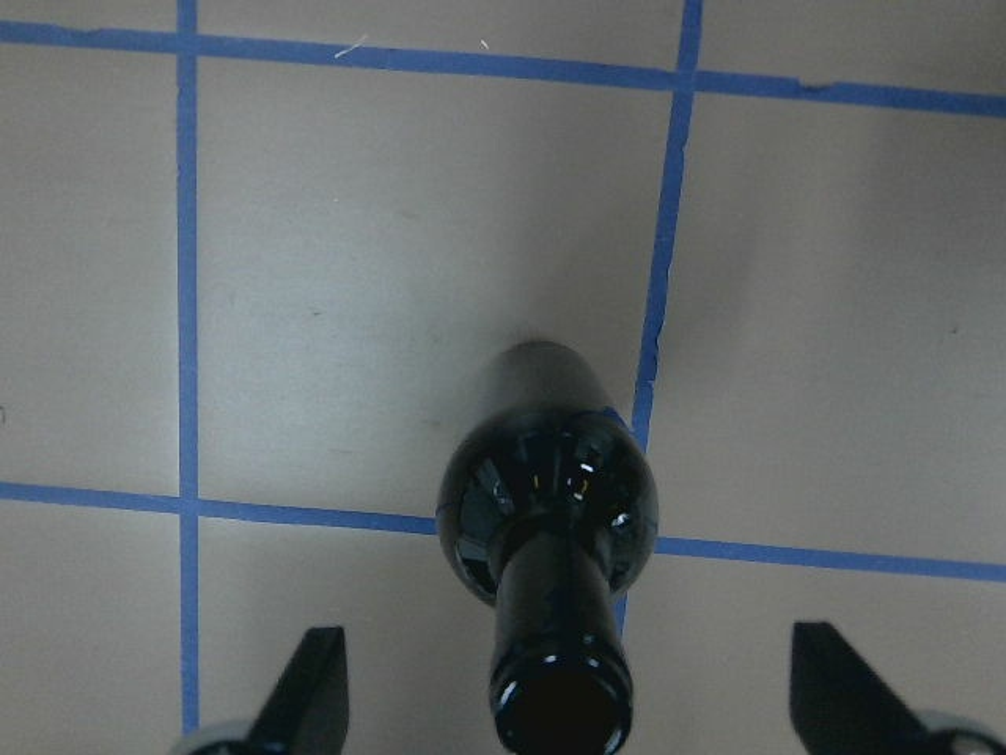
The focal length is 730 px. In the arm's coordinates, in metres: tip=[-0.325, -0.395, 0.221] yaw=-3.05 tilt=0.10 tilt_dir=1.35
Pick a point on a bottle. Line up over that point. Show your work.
Bottle: pixel (546, 511)
Where the gripper would land: (563, 640)
Error right in the image ≈ -0.003 m
Error up in the image ≈ 0.010 m
Image right, in the arm's axes = (cos(yaw), sin(yaw)) = (cos(-3.05), sin(-3.05)) = (-0.996, -0.091)
Image up, in the arm's axes = (-sin(yaw), cos(yaw)) = (0.091, -0.996)
Move = error right · image right + error up · image up = -0.003 · (-0.996, -0.091) + 0.010 · (0.091, -0.996) = (0.004, -0.010) m
New position = tip + move = (-0.325, -0.395) + (0.004, -0.010) = (-0.321, -0.405) m
Length of the move = √(0.004² + (-0.010)²) = 0.011 m
Lined up before the move (within 0.02 m)? 0.011 < 0.02, so yes
